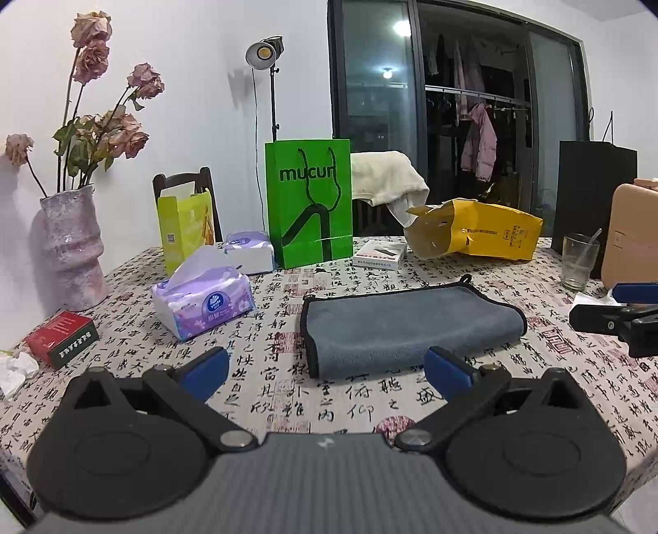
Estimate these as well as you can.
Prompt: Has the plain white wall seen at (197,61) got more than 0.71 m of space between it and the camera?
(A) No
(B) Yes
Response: B

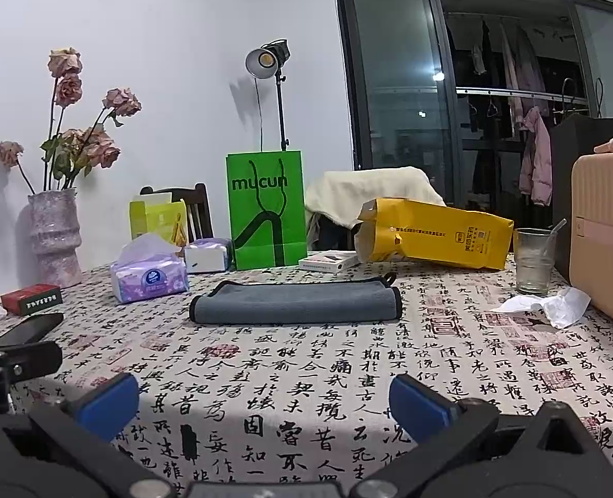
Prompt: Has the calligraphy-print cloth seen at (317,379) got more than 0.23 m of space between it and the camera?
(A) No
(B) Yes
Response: B

